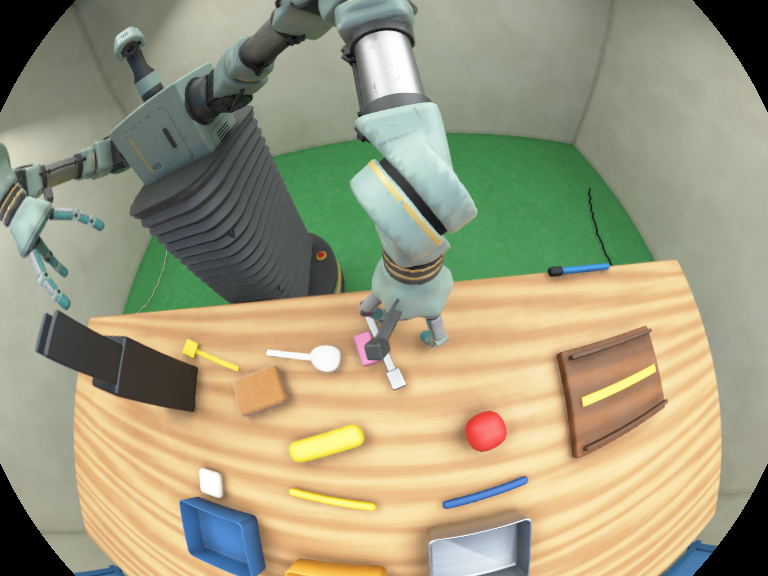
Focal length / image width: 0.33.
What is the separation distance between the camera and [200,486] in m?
0.257

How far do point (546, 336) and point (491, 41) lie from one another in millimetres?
2257

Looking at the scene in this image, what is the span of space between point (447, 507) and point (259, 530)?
0.301 metres

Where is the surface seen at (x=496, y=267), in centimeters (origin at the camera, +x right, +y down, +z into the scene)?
(62.5, -11.4, 131.8)

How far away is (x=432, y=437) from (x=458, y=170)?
6.151 feet

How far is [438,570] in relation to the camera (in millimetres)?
197

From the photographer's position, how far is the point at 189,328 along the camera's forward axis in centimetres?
42.1

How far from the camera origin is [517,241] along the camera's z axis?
1.391m

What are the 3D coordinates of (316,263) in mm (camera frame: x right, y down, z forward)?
(-305, -111, 1119)

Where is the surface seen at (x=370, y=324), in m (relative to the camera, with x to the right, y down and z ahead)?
(-0.021, 0.057, 0.394)

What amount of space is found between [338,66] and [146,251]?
8.028ft

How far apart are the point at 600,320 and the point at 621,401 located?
0.524 feet

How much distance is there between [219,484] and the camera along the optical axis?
0.266m

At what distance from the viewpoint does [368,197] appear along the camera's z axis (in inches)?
5.89

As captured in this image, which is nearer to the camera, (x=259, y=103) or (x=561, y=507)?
(x=561, y=507)

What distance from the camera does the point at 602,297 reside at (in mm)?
377

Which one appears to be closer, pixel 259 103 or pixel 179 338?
pixel 179 338

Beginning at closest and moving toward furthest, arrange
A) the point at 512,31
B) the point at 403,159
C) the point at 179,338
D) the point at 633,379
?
the point at 403,159 → the point at 633,379 → the point at 179,338 → the point at 512,31

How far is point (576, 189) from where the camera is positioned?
1.607 m

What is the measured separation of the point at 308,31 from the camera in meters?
0.195

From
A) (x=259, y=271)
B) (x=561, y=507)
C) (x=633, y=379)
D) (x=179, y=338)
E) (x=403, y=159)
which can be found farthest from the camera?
(x=259, y=271)

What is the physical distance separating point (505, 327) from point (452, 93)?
2.189 m

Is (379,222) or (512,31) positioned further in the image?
(512,31)
